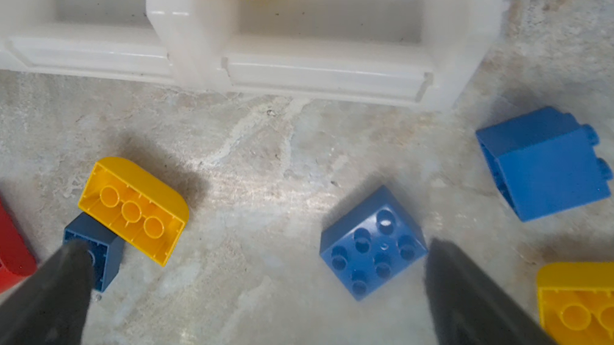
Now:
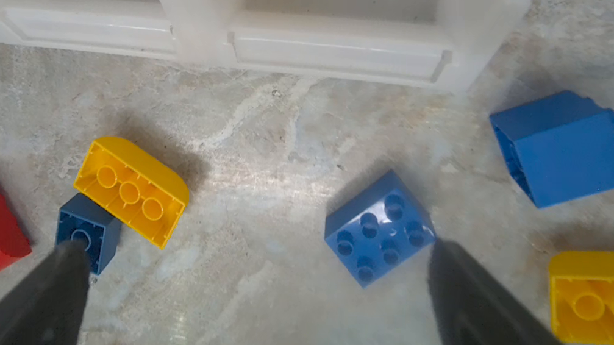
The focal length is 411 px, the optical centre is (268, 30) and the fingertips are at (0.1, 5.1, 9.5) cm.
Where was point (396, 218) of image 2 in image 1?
[388, 233]
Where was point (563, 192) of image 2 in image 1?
[545, 205]
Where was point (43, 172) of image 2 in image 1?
[48, 192]
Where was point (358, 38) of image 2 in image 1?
[345, 62]
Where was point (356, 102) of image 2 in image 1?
[347, 120]
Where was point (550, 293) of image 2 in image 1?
[538, 304]
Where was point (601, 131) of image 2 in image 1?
[579, 146]
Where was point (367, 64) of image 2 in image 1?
[355, 86]
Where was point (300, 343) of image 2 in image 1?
out of view
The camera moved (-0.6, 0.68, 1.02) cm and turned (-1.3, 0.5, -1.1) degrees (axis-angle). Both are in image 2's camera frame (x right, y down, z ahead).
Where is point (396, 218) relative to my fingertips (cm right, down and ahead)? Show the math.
Same point in image 1: (388, 233)
Lens distortion: small
Corrected for the turn = (388, 233) rotated by (1.3, -0.5, 1.1) degrees = (379, 223)
Parallax in x = 379 - 396 = -17 px
Pixels from centre = 379 - 268 = 111 px
Depth = (focal length * move right - pixels from centre * move ahead) / parallax = (411 * (-0.6) - 111 * 1.02) / (-17) = (-246.6 - 113.22) / (-17) = -359.82 / (-17) = 21.2 cm
Right of the camera: about 6.7 cm
Down from the camera: about 9.1 cm
From the fingertips = (right, down, depth) - fingertips = (6.7, 9.1, 21.2) - (0.1, 5.1, 9.5) = (6.6, 4.0, 11.7) cm
Would the fingertips close on that exact spot? no
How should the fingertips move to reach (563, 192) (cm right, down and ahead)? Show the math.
Same point in image 1: (545, 205)
Lens distortion: small
Corrected for the turn = (545, 205) rotated by (1.3, -0.5, 1.1) degrees = (534, 198)
Parallax in x = 534 - 563 = -29 px
Pixels from centre = 534 - 268 = 266 px
Depth = (focal length * move right - pixels from centre * move ahead) / parallax = (411 * (-0.6) - 266 * 1.02) / (-29) = (-246.6 - 271.32) / (-29) = -517.92 / (-29) = 17.9 cm
Right of the camera: about 13.0 cm
Down from the camera: about 6.6 cm
From the fingertips = (right, down, depth) - fingertips = (13.0, 6.6, 17.9) - (0.1, 5.1, 9.5) = (12.9, 1.5, 8.4) cm
Would the fingertips close on that exact spot? no
